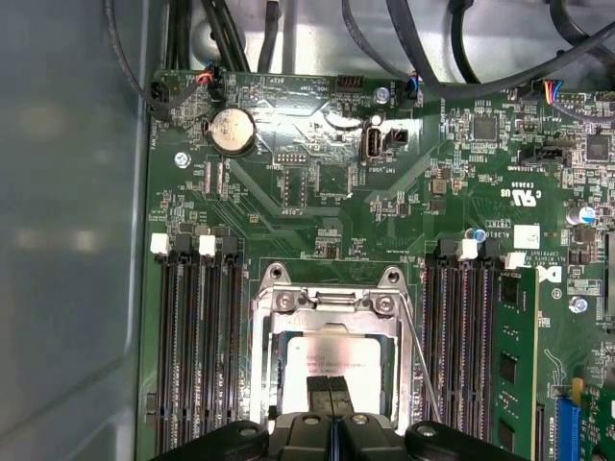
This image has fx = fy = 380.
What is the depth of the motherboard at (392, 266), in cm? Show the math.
Actual size ~ 22.6 cm
Edge pixels: (143, 266), (608, 266)
Size in the image = 608 - 143 = 465 px
Depth = focal length * actual size / size in the image = 380 * 22.6 / 465 = 18.5 cm
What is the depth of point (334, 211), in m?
0.183
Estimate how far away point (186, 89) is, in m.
0.166
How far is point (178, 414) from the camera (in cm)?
17.5
